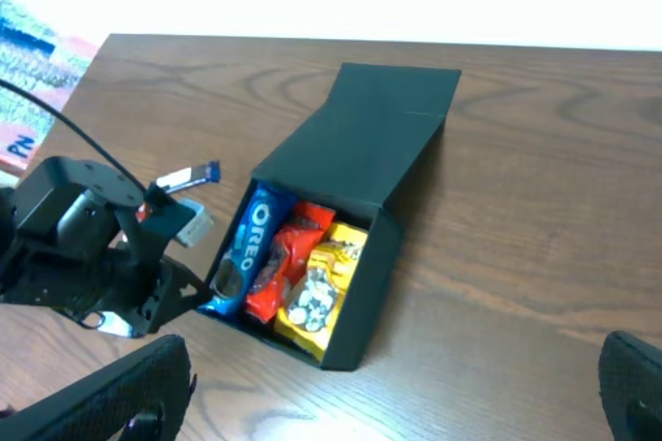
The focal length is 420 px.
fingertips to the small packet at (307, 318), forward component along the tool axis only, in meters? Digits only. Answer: 0.31
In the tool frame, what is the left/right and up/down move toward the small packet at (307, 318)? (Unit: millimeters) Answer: 95 to the left and 240 down
